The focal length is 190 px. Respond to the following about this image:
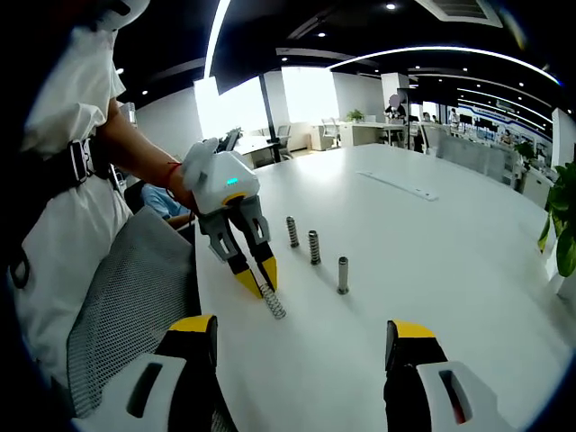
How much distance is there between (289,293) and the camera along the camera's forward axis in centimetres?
25.9

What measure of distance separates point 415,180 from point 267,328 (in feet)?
2.048

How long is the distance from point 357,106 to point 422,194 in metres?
5.578

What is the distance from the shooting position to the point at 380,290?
0.237 metres

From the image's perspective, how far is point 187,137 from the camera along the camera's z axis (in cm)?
332.9

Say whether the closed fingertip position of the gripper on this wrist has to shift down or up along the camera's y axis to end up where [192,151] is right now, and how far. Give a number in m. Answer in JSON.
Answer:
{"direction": "up", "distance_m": 0.140}

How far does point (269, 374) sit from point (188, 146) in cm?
448.2

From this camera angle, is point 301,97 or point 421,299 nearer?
point 421,299

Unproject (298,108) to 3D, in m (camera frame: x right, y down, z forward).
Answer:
(0.061, -3.064, 4.094)

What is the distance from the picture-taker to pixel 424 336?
0.332 ft

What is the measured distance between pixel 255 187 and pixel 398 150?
108.0cm

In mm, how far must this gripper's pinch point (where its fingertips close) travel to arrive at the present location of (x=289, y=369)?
98

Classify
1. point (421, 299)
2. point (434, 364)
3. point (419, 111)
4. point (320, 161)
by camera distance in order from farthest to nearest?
point (419, 111), point (320, 161), point (421, 299), point (434, 364)

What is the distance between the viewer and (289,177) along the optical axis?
68.8 centimetres

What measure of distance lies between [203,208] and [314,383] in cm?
22.0

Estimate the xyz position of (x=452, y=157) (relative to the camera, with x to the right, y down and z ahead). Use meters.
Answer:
(0.888, -0.418, 0.755)

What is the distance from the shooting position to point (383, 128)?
3.250m

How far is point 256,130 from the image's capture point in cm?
388.0

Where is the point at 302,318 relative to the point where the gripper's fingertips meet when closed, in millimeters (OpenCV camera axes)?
(5, 48, 97)

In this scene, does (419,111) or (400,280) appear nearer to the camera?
(400,280)

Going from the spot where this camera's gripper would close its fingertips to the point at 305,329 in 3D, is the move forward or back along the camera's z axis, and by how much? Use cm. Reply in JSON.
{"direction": "forward", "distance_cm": 8.3}

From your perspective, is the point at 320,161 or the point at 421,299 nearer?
the point at 421,299

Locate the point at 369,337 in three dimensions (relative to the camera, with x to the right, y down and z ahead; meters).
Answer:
(0.085, 0.123, 0.185)

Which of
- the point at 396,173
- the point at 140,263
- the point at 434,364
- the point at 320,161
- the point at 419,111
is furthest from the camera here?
the point at 419,111

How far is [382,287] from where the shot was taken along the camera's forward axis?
24.0cm

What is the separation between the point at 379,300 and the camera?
0.736 feet

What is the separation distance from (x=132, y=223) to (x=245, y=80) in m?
1.030
